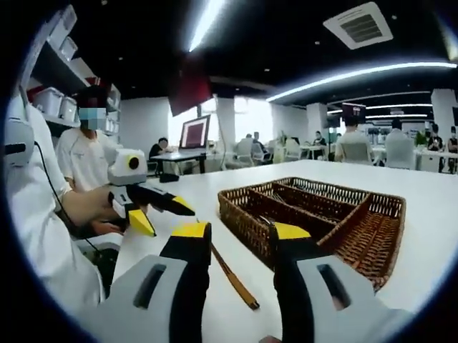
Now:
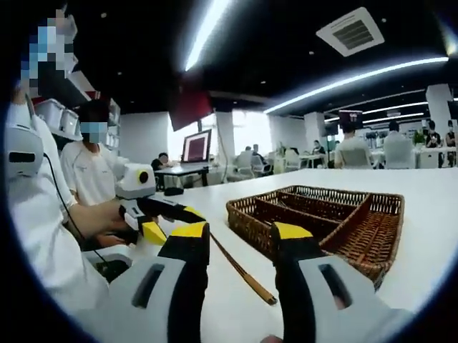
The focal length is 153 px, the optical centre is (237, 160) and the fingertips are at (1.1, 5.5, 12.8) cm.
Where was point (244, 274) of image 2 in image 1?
[229, 273]
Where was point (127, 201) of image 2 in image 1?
[117, 188]
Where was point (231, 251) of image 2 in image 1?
[218, 245]
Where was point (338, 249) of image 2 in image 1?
[332, 252]
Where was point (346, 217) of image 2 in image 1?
[343, 217]
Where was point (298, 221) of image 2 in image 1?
[293, 218]
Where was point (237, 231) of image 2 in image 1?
[227, 223]
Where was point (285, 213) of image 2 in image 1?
[279, 207]
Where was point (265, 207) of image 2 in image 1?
[259, 199]
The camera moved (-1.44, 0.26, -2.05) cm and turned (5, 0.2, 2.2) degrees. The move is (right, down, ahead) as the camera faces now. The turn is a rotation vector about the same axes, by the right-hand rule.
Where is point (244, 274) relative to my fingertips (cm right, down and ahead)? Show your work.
Match in image 1: (229, 273)
Lens distortion: significant, but it mostly cancels in the depth
With the camera's turn undone = (229, 273) rotated by (-5, -0.2, -2.2) degrees = (233, 295)
Shift in y = 295 − 274 = 21 px
Pixels from centre = 295 − 160 = 135 px
Depth = (focal length × move down − pixels from centre × move ahead) ÷ shift = (153 × 0.26 − 135 × (-2.05)) ÷ 21 = (39.78 − (-276.75)) ÷ 21 = 316.53 ÷ 21 = 15.1 cm
Right of the camera ≈ 0.9 cm
Down from the camera ≈ 14.4 cm
From the fingertips = (right, down, depth) − fingertips = (0.9, 14.4, 15.1) − (1.1, 5.5, 12.8) = (-0.2, 8.9, 2.3) cm
Would the fingertips close on that exact spot? no
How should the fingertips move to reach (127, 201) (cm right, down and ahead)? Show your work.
Match in image 1: (117, 188)
Lens distortion: too large to triangulate
Depth by eye ≈ 21.0 cm
Right of the camera ≈ -19.5 cm
Down from the camera ≈ 7.4 cm
From the fingertips = (right, down, depth) − fingertips = (-19.5, 7.4, 21.0) − (1.1, 5.5, 12.8) = (-20.6, 1.9, 8.2) cm
Would the fingertips close on that exact spot? no
